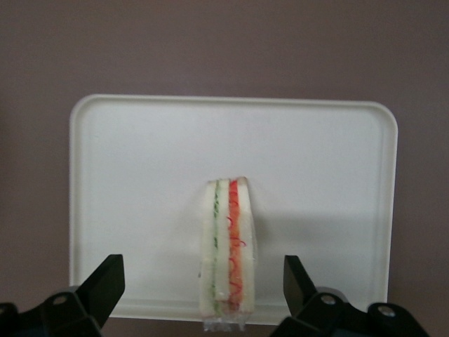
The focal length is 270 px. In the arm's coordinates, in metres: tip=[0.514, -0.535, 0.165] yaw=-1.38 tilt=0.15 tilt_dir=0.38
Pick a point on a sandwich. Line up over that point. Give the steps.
Sandwich: at (228, 248)
Where the gripper would land: (217, 220)
Gap right in the image ≈ 0.011 m
Gap up in the image ≈ -0.021 m
Image right, in the arm's axes = (cos(yaw), sin(yaw)) = (cos(-1.38), sin(-1.38)) = (0.190, -0.982)
Image up, in the arm's axes = (-sin(yaw), cos(yaw)) = (0.982, 0.190)
Move = gap right × image right + gap up × image up = 0.011 × (0.190, -0.982) + (-0.021) × (0.982, 0.190) = (-0.019, -0.015) m
New position = tip + move = (0.514, -0.535) + (-0.019, -0.015) = (0.495, -0.550) m
Length of the move = √((-0.019)² + (-0.015)²) = 0.024 m
Lined up to begin with (within 0.02 m)? 0.024 ≥ 0.02, so no
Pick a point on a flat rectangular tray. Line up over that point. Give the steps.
Flat rectangular tray: at (141, 176)
Where the gripper would land: (217, 220)
Gap right in the image ≈ -0.092 m
Gap up in the image ≈ 0.044 m
Image right, in the arm's axes = (cos(yaw), sin(yaw)) = (cos(-1.38), sin(-1.38)) = (0.190, -0.982)
Image up, in the arm's axes = (-sin(yaw), cos(yaw)) = (0.982, 0.190)
Move = gap right × image right + gap up × image up = -0.092 × (0.190, -0.982) + 0.044 × (0.982, 0.190) = (0.026, 0.099) m
New position = tip + move = (0.514, -0.535) + (0.026, 0.099) = (0.540, -0.436) m
Length of the move = √(0.026² + 0.099²) = 0.102 m
Lined up to begin with (within 0.02 m)? 0.102 ≥ 0.02, so no
